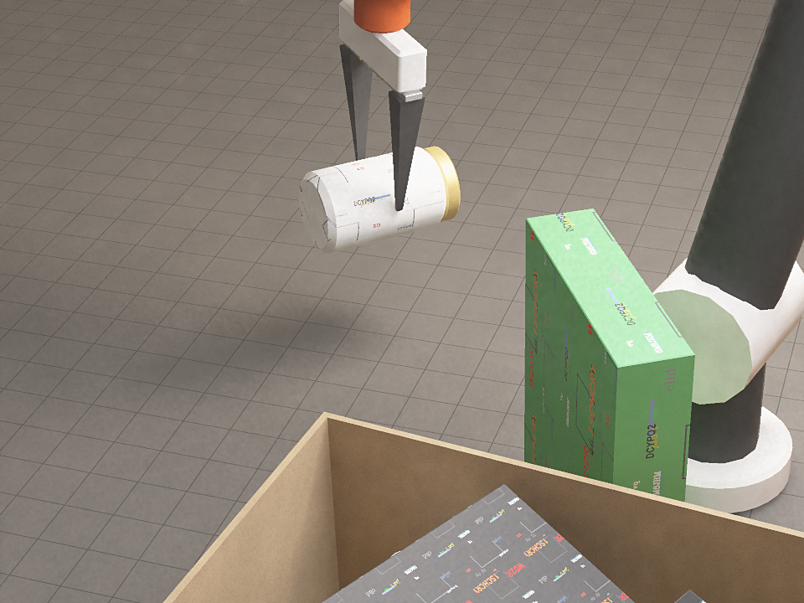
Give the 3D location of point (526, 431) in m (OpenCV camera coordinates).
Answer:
(0.103, 0.108, 1.400)

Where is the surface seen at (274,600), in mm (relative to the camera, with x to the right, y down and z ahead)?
(-90, 211, 1191)

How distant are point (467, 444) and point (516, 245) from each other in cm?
36.2

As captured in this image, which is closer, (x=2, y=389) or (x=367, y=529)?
(x=367, y=529)

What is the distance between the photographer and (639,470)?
117.5 centimetres

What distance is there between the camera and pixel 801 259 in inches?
70.89

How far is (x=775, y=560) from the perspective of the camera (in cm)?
110.2

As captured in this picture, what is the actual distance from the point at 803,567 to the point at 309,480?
1.138 feet

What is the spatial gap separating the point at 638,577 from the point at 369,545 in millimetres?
211

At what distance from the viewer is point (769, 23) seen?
125.0 cm

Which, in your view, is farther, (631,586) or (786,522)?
(786,522)

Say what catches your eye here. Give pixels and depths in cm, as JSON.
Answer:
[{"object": "jar", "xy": [369, 203], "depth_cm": 153.0}]

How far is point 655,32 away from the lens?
232.4 centimetres

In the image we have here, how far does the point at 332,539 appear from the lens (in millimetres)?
1266

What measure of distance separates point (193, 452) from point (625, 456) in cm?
51.4

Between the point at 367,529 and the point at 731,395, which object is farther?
the point at 731,395

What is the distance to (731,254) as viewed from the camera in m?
1.33

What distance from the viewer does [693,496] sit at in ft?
4.72
